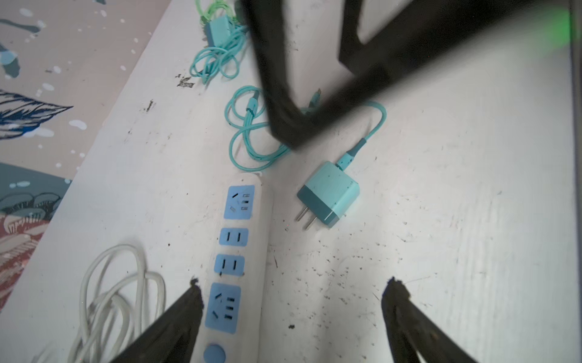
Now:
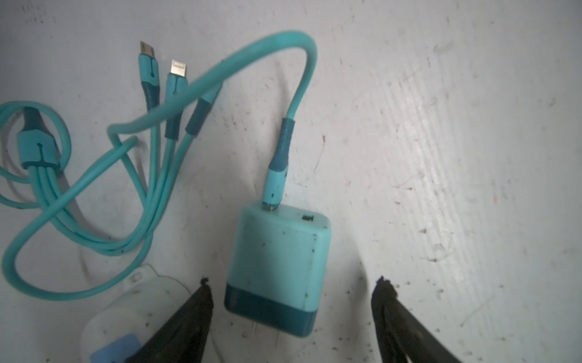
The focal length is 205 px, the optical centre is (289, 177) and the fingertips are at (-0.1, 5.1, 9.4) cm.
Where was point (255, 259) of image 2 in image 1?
[321, 180]
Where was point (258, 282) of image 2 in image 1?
[317, 189]
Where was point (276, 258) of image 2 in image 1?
[331, 183]
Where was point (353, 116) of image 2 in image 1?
[395, 155]
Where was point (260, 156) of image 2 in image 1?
[342, 151]
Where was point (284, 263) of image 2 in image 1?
[332, 186]
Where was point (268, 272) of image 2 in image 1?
[324, 187]
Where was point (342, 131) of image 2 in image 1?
[387, 159]
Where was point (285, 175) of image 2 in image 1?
[350, 159]
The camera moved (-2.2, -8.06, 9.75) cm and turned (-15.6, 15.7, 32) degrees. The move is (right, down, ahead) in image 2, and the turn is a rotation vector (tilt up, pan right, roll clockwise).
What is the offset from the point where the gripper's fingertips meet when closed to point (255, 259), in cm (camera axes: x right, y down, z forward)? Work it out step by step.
Same point in image 1: (321, 180)
Lens distortion: small
Corrected for the turn = (321, 180) rotated by (15.6, -15.7, -32) degrees = (248, 123)
Disparity in y = 123 - 259 = -136 px
Pixels from centre = 123 - 177 = -54 px
Depth = (focal length * move down - pixels from centre * move ahead) / disparity = (205 * (-8.06) - (-54) * 9.75) / (-136) = (-1652.3 - (-526.5)) / (-136) = -1125.8 / (-136) = 8.3 cm
Right of the camera: about -1.4 cm
Down from the camera: about 3.1 cm
From the fingertips = (right, down, depth) - fingertips = (-1.4, 3.1, 8.3) - (-0.1, 5.1, 9.4) = (-1.3, -2.0, -1.1) cm
Between the fingers? no
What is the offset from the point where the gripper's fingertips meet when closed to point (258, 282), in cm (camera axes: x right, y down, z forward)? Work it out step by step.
Same point in image 1: (317, 189)
Lens distortion: small
Corrected for the turn = (317, 189) rotated by (15.6, -15.7, -32) degrees = (249, 134)
Disparity in y = 134 - 282 = -148 px
Pixels from centre = 134 - 177 = -43 px
Depth = (focal length * move down - pixels from centre * move ahead) / disparity = (205 * (-8.06) - (-43) * 9.75) / (-148) = (-1652.3 - (-419.25)) / (-148) = -1233.05 / (-148) = 8.3 cm
Right of the camera: about -1.3 cm
Down from the camera: about 4.0 cm
From the fingertips = (right, down, depth) - fingertips = (-1.3, 4.0, 8.3) - (-0.1, 5.1, 9.4) = (-1.2, -1.1, -1.1) cm
Between the fingers? maybe
